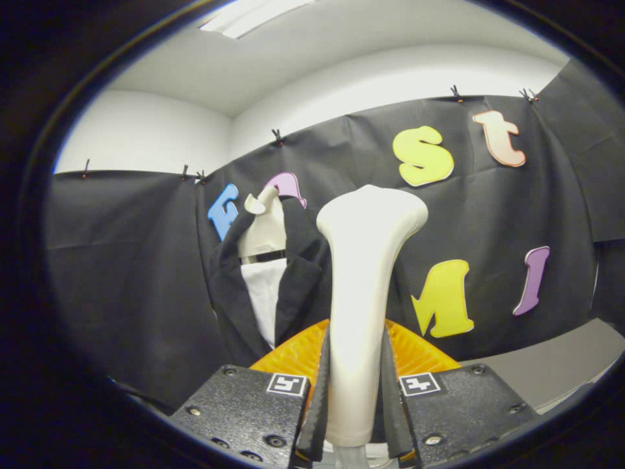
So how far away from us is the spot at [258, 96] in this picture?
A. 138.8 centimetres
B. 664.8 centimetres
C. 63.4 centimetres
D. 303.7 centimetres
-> A
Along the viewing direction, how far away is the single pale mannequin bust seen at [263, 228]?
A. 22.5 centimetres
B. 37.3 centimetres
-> B
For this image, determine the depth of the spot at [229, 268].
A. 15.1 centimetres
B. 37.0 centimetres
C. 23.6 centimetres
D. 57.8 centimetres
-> B
